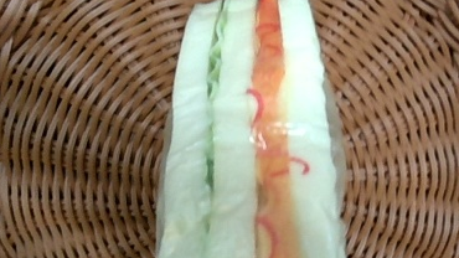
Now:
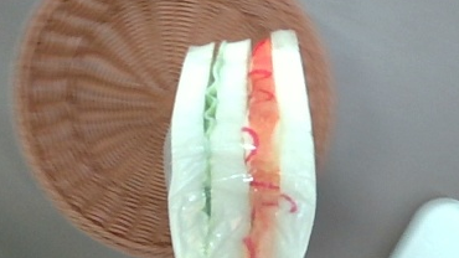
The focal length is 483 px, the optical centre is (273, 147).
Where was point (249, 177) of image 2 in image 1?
moved
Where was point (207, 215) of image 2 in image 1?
moved
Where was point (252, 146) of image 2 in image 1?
moved
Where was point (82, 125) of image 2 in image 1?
[5, 194]
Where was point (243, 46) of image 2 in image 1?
moved
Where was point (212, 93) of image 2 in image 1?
moved
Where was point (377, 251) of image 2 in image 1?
out of view
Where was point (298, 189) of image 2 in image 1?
moved
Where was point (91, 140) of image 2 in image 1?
[21, 228]
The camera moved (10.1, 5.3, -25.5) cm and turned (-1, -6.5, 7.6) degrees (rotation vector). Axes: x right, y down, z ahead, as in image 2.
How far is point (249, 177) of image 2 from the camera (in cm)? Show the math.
Match in image 1: it moved, so can't triangulate
Depth by eye ≈ 14.4 cm
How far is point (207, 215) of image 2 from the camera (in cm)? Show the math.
Match in image 1: it moved, so can't triangulate
Depth by eye ≈ 13.8 cm
